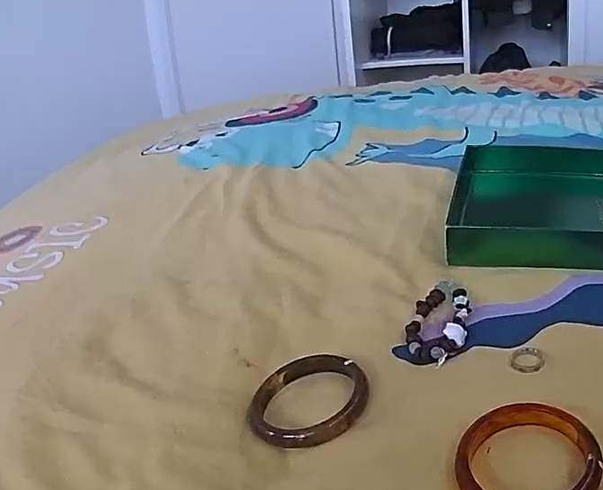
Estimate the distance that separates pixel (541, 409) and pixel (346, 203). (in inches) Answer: 14.0 inches
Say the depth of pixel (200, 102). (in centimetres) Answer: 269.3 centimetres
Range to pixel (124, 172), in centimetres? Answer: 95.4 centimetres
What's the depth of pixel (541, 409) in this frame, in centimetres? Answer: 26.7 centimetres
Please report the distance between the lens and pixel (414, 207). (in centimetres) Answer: 54.7 centimetres
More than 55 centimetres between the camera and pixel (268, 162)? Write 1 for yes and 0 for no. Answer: 1
